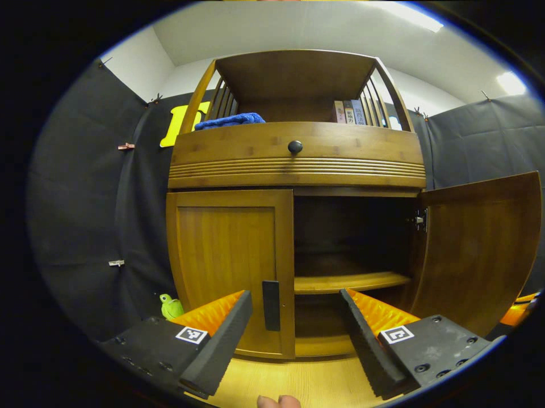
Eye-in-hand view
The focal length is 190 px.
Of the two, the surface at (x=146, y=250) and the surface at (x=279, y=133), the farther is the surface at (x=146, y=250).
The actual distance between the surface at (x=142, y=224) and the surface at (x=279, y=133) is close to 35.9 inches.
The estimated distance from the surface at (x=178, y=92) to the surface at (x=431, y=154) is 69.6 inches.
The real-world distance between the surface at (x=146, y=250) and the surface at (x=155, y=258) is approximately 3.0 inches.
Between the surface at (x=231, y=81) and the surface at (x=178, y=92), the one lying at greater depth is the surface at (x=178, y=92).
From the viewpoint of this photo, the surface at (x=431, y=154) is 32.1 inches away.
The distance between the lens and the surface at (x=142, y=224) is 31.9 inches.
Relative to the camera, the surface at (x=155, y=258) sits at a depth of 32.0 inches.
